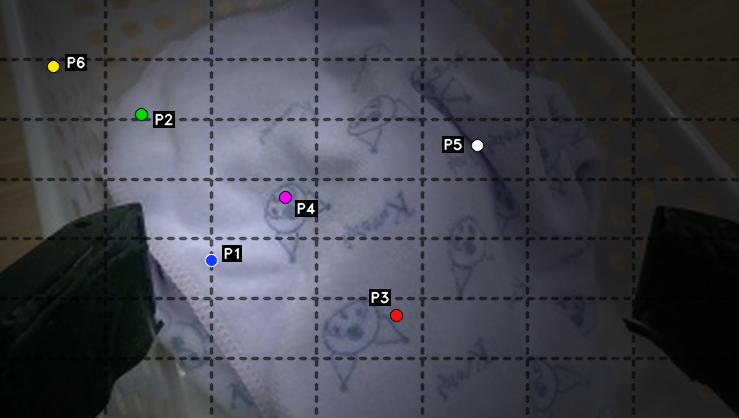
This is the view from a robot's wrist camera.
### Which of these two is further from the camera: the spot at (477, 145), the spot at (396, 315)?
I'd go with the spot at (477, 145).

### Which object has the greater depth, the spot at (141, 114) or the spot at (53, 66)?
The spot at (141, 114), it's more distant.

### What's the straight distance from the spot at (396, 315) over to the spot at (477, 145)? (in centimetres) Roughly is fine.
Somewhere around 8 centimetres.

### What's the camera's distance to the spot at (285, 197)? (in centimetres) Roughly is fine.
18 centimetres, roughly.

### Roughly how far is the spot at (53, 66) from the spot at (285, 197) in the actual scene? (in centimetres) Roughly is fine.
~10 centimetres

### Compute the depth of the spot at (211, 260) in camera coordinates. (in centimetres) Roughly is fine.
Around 18 centimetres.

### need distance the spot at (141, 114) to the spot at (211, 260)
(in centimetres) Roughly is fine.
Around 8 centimetres.

